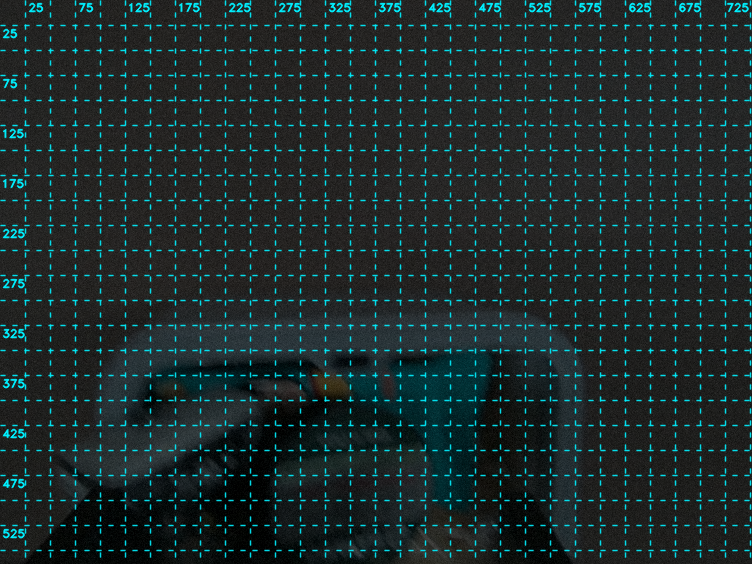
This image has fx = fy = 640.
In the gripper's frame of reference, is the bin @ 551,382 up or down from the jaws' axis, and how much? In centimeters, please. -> 3cm up
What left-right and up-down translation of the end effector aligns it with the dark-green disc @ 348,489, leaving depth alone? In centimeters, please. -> 1cm to the right, then 0cm up
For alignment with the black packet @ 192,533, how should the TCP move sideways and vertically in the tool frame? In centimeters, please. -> 3cm to the left, then 0cm down
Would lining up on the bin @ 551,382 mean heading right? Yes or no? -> Yes
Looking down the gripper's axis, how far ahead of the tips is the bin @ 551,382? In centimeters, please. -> 5cm
